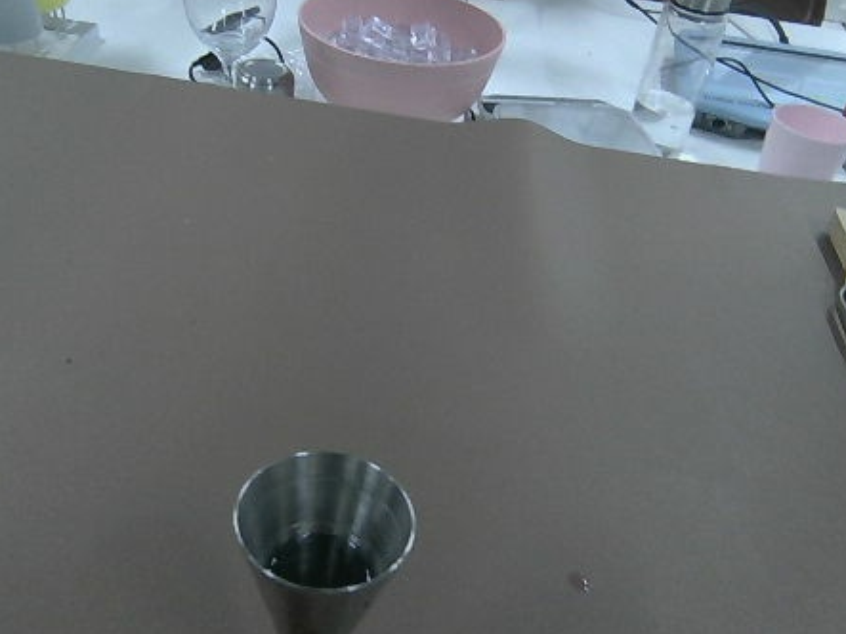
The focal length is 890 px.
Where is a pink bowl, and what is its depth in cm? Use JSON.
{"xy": [415, 90], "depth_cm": 78.1}
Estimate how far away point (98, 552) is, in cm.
35.0
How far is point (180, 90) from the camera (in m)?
0.664
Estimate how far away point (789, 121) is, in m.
0.816
